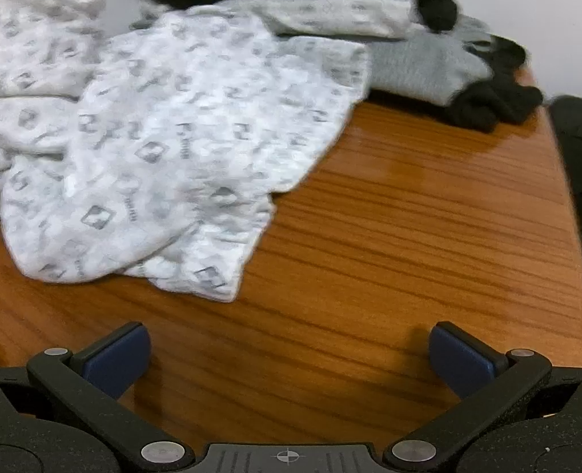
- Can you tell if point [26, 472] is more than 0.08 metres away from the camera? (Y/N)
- N
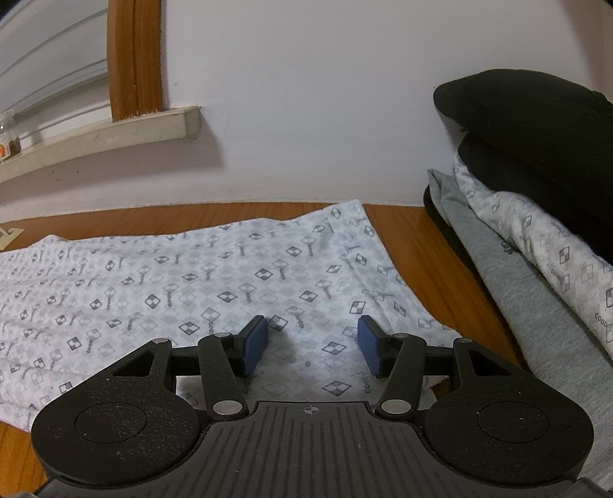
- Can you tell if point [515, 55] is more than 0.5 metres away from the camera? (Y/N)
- N
